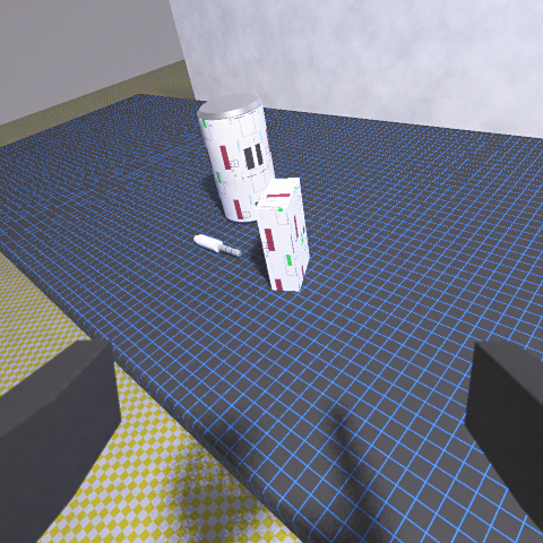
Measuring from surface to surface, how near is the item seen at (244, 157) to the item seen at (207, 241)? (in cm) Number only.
4.0
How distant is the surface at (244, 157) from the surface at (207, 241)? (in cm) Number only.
9.2
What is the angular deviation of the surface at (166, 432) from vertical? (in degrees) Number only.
90
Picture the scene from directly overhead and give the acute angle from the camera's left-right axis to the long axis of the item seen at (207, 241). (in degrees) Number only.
38
